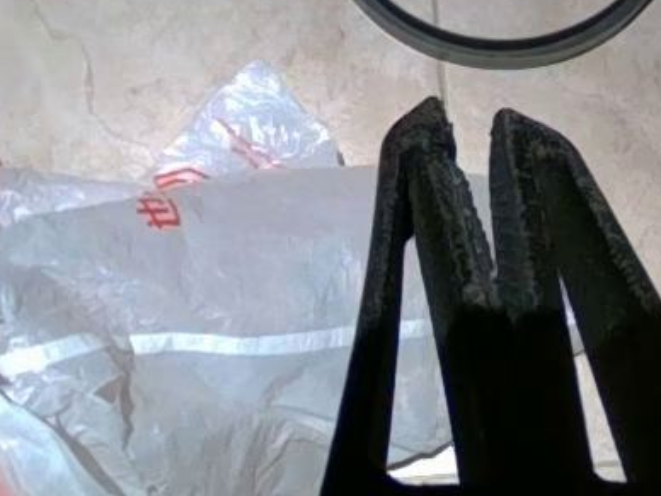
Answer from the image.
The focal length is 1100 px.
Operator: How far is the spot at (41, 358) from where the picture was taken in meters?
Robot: approximately 0.473 m
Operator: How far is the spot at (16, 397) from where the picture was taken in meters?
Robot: approximately 0.454 m
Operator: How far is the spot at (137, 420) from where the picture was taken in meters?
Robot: approximately 0.495 m
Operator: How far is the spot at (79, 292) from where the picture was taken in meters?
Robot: approximately 0.506 m
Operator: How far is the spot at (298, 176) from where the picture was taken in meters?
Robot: approximately 0.620 m
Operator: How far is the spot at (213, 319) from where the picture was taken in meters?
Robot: approximately 0.539 m
